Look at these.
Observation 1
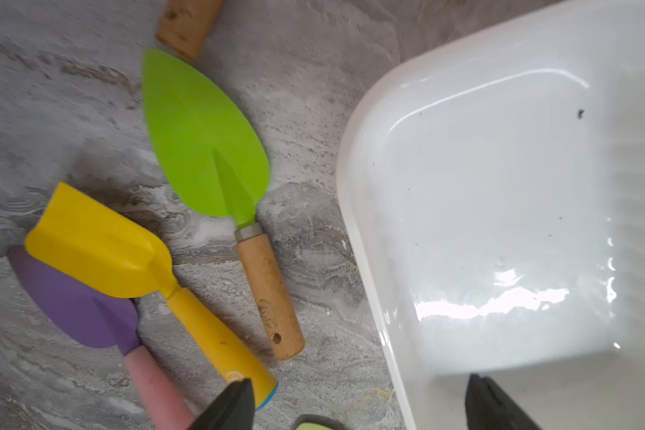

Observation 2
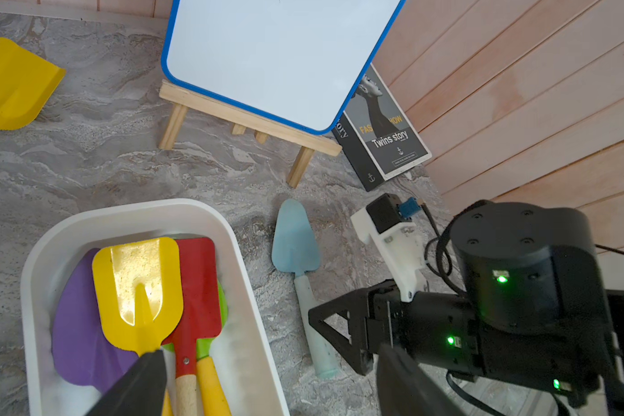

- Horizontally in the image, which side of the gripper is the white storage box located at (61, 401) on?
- left
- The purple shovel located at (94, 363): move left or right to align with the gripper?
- right
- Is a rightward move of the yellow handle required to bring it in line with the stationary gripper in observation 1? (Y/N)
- Y
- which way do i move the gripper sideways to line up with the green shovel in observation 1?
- left
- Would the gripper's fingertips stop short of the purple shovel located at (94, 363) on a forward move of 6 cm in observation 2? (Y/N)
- Y
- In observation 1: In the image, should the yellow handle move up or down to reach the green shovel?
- up
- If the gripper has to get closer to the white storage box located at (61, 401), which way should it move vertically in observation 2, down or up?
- down
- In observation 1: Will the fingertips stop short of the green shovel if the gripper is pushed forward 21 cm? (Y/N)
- N
